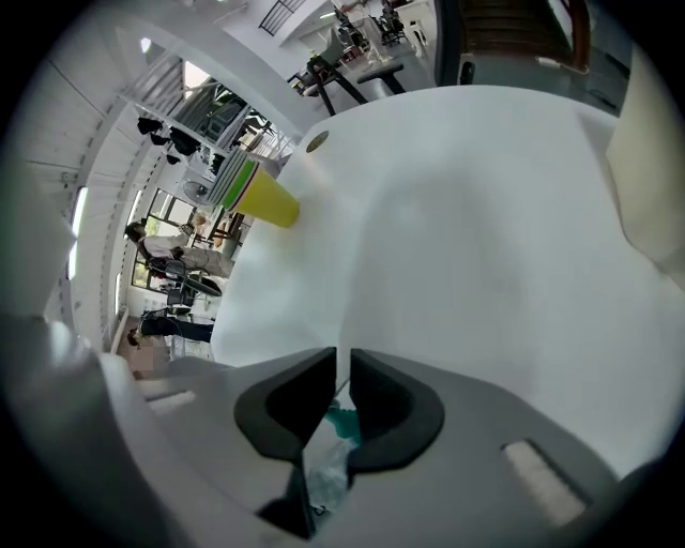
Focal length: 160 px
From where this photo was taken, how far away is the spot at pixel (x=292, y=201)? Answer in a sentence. It's roughly 20.8 cm from the lens.
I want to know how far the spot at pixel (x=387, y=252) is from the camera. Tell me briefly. 12.9 cm from the camera.
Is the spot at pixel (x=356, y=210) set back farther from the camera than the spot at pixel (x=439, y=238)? yes
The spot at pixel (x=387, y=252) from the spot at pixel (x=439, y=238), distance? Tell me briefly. 4.1 cm or so.
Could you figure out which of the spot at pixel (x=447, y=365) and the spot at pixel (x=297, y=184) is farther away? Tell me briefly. The spot at pixel (x=297, y=184), by depth.
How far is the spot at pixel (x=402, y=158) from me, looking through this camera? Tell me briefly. 14.5 cm from the camera.
